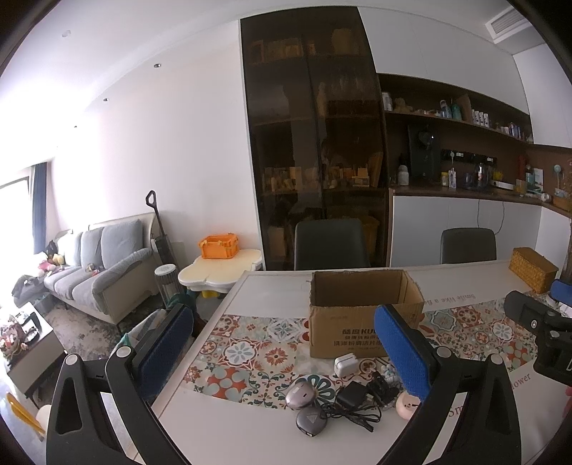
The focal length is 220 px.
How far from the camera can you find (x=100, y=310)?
1.289m

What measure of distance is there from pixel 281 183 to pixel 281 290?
832mm

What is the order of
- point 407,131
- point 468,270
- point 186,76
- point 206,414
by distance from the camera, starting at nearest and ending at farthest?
point 206,414 → point 468,270 → point 407,131 → point 186,76

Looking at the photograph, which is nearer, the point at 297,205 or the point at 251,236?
the point at 297,205

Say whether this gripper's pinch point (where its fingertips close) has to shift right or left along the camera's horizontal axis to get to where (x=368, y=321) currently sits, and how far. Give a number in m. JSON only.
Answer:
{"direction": "right", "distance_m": 0.161}

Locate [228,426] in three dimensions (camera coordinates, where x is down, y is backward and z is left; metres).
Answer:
(0.336, -0.288, 0.101)

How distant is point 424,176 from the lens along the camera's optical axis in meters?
1.324

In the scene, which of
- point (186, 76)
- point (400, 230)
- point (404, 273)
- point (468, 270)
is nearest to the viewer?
point (404, 273)

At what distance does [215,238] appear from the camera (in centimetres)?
180.5

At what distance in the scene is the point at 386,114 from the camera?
1167 mm

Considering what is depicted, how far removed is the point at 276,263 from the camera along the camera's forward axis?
157.0 centimetres

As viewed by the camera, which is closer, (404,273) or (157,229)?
(404,273)

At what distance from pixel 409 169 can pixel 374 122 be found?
18.92 inches

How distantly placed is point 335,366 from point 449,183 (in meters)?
1.528

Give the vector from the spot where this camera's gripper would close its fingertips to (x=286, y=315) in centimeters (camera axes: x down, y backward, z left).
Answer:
(17.6, -48.3, -0.8)

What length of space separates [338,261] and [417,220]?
0.554 meters

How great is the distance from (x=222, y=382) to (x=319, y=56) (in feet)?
5.396

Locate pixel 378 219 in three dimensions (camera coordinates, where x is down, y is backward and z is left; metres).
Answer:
(-0.161, -1.373, -0.639)

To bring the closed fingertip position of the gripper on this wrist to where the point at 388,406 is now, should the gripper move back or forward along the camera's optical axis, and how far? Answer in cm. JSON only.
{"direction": "forward", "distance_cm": 15.3}

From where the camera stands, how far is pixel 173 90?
1501 millimetres

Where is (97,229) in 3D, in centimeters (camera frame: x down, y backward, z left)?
(-17.6, -201.7, 234.5)

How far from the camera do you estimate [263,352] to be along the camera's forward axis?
18.98 inches

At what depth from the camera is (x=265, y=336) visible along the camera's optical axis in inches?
20.99

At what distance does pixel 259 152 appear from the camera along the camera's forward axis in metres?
1.304

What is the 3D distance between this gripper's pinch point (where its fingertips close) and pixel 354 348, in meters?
0.365

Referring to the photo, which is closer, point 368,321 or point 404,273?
point 368,321

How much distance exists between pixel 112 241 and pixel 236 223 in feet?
4.858
